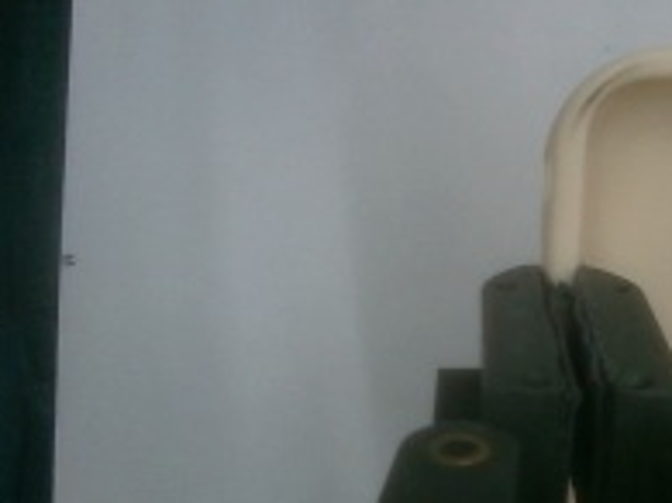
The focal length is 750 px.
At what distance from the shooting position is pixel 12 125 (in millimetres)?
270

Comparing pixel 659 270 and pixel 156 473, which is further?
pixel 156 473

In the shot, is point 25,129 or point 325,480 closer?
point 325,480

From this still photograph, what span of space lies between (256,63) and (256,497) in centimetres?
11.0

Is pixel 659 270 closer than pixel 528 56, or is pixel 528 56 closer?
pixel 659 270

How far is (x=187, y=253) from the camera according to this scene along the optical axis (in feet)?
0.63

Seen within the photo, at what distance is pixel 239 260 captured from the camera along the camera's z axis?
19.1 cm

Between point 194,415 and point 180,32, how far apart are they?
0.10 metres

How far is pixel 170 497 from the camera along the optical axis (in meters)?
0.17

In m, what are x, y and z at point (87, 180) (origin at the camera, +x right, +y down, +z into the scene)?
(-0.059, -0.017, 0.200)

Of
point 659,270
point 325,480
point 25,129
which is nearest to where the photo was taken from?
point 659,270

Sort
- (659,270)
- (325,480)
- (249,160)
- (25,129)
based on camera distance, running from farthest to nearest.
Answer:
(25,129)
(249,160)
(325,480)
(659,270)

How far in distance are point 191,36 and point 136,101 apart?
0.02 meters

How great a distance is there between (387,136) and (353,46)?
0.03 metres

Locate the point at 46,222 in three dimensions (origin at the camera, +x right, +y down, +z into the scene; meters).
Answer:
(-0.091, -0.009, 0.266)

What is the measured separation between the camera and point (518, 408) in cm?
7.1

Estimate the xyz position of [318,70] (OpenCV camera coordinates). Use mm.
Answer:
(-4, -48, 205)

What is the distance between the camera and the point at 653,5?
206mm

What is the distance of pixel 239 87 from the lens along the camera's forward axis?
205 millimetres

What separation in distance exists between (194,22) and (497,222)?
0.320 feet

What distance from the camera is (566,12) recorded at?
20.7cm

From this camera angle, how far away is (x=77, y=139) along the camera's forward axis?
0.668 feet

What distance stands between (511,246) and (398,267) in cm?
2.9
